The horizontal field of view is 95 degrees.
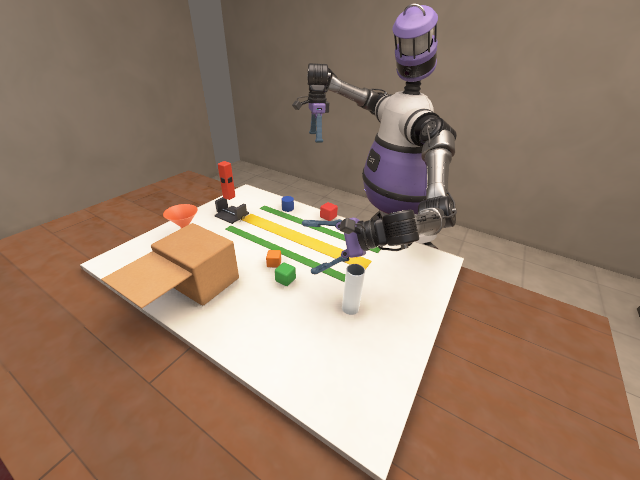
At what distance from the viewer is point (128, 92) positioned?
91.08 inches

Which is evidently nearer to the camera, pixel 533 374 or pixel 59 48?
pixel 533 374

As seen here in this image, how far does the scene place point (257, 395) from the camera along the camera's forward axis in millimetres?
593

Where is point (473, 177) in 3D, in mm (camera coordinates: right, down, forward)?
(1248, -508, 2403)

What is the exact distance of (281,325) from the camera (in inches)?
27.81

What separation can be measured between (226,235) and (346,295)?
50.1 cm

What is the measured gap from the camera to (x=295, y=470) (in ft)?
1.624

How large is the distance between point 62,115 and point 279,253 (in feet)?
7.198

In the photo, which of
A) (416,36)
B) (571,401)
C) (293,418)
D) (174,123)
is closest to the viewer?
(293,418)

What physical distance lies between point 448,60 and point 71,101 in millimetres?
2657

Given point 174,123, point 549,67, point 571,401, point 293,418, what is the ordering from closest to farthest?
point 293,418 < point 571,401 < point 549,67 < point 174,123

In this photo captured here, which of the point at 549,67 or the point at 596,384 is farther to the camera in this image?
the point at 549,67

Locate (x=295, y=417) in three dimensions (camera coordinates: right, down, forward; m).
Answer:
(-0.045, 0.325, 0.541)

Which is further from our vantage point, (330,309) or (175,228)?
(175,228)

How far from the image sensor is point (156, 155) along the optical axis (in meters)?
2.672

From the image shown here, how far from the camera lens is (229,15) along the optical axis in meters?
2.868

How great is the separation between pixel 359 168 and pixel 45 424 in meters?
2.742

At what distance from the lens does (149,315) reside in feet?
2.384

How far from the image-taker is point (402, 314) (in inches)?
29.46

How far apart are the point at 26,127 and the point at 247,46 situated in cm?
196.2

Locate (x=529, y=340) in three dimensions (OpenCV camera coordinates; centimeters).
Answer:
(51.6, 24.7, 72.7)

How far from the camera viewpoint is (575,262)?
227.7cm

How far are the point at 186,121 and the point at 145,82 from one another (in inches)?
18.31
